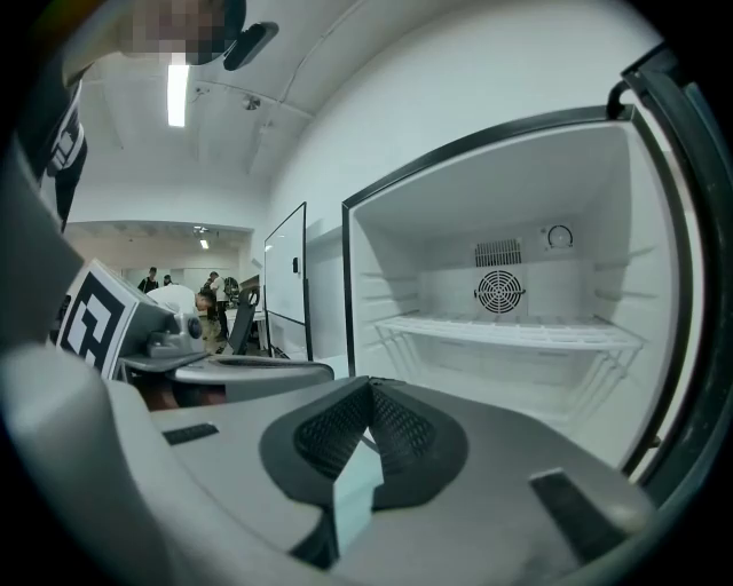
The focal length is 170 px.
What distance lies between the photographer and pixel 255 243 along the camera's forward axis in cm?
256.8

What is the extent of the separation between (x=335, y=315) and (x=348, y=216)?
1.110 metres

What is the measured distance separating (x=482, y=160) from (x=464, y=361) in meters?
0.359

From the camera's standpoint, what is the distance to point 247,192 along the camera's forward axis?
2.396 meters

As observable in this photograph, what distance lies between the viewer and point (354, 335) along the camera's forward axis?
270mm

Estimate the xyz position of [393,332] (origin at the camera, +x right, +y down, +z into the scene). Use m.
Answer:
(0.049, 0.083, 0.326)

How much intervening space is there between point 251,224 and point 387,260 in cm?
313.0

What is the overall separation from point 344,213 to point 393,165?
28.34 inches

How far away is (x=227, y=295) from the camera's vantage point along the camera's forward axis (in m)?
3.114

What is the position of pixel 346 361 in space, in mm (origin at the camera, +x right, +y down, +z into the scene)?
(-92, 307, 709)

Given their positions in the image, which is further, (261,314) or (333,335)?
(261,314)

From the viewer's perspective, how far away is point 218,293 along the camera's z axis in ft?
9.919

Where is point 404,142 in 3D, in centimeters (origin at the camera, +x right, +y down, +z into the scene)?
(18.6, -74.4, 70.8)

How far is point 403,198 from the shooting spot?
8.60 inches

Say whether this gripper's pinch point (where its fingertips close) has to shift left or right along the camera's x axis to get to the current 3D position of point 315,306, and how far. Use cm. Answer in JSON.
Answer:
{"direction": "left", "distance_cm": 46.4}

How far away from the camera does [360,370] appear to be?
27.0 cm

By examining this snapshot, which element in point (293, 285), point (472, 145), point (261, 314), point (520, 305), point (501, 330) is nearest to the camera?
point (472, 145)

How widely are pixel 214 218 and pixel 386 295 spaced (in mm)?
3318

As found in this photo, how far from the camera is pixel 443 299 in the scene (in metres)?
0.366

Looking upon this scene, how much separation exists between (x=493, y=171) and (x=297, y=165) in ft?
7.296

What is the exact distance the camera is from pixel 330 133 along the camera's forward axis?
1193 millimetres

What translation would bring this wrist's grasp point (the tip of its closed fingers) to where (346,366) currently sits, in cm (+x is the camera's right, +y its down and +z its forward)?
(-7.8, 25.5, 54.6)

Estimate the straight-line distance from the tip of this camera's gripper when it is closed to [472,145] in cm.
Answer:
22.7

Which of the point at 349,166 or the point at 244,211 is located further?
the point at 244,211

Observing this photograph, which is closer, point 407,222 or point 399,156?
point 407,222

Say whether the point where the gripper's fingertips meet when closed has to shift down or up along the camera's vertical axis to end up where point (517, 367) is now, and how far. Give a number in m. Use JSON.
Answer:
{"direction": "down", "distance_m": 0.096}

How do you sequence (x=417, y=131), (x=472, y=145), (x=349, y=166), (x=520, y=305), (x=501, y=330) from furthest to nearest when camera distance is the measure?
(x=349, y=166), (x=417, y=131), (x=520, y=305), (x=501, y=330), (x=472, y=145)
